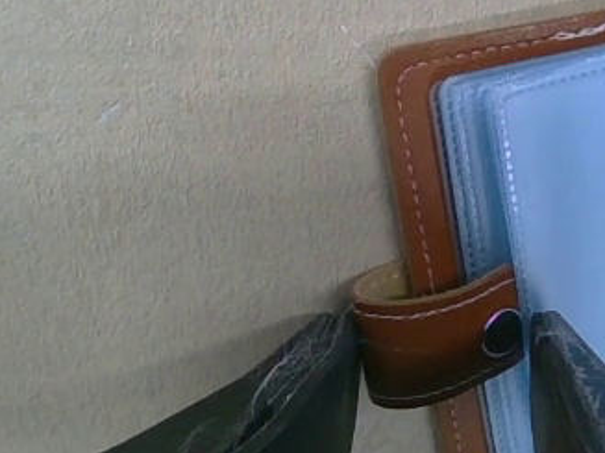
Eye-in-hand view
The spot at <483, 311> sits 0.142 m from the camera.
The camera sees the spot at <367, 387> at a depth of 0.149 m.
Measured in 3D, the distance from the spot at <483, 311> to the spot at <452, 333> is 0.007 m.
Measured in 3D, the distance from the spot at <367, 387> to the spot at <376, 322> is 0.016 m.
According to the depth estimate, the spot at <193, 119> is 0.140 m from the camera.
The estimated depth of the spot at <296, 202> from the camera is 0.147 m.
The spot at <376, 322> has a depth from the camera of 0.140 m.
